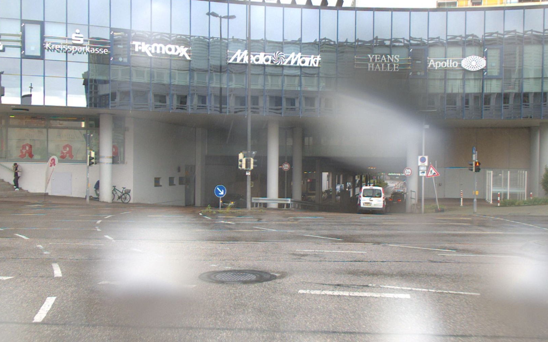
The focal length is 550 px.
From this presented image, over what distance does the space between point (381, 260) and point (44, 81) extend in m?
26.7

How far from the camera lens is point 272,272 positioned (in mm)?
8900

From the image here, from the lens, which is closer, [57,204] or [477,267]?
[477,267]

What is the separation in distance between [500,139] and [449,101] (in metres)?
11.6

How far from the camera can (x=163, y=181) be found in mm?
42507

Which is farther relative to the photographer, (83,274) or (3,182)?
(3,182)

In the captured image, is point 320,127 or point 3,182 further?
point 320,127

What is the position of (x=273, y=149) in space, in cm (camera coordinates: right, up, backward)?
(-6, 146, -3874)

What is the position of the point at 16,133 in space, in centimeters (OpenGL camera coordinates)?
(-1680, 235, -3581)

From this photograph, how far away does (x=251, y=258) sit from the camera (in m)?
10.3

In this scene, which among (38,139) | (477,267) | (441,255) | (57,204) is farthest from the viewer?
(38,139)

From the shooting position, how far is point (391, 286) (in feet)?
25.4

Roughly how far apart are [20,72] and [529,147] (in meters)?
36.0

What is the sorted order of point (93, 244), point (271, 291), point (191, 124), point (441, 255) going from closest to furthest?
point (271, 291) → point (441, 255) → point (93, 244) → point (191, 124)

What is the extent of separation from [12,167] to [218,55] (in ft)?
49.6

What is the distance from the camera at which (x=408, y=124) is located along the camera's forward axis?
1559 inches

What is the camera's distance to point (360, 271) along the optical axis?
8.93m

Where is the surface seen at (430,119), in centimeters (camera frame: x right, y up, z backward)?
(1076, 337, -3780)

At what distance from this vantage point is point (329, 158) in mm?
56157

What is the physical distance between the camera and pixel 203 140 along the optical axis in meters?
48.9

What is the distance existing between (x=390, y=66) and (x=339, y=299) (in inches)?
1224

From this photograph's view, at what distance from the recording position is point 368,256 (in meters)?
10.8

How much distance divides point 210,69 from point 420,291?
29037 millimetres
